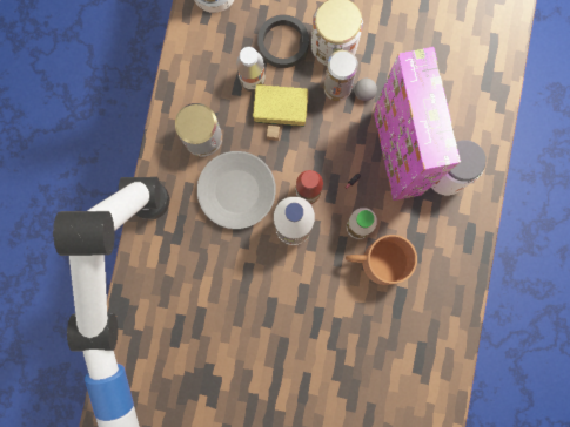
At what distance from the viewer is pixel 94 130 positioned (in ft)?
6.96

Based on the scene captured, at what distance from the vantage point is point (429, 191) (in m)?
1.30

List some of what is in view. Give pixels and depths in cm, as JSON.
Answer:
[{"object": "sponge", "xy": [280, 106], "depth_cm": 128.6}, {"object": "ball", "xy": [366, 89], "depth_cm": 128.5}, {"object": "can", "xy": [199, 129], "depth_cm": 120.7}]

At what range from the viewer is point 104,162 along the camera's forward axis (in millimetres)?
2108

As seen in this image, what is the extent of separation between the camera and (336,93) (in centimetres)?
127.4

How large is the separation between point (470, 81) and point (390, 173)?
25.1 centimetres

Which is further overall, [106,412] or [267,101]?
[267,101]

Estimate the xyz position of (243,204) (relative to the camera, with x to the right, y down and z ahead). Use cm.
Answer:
(-7.8, -1.7, 129.5)

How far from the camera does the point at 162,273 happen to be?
4.209ft

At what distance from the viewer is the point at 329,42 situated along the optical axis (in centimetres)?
122.5

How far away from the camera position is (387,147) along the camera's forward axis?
1.25 metres

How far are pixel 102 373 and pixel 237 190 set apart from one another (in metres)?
0.43

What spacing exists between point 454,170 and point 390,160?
130mm

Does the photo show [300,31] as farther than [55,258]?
No

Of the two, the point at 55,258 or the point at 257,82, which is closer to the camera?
the point at 257,82

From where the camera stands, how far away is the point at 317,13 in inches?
48.01

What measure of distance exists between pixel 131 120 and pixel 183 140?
0.98 metres

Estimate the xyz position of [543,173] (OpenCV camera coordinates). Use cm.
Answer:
(79.2, -12.4, 209.5)
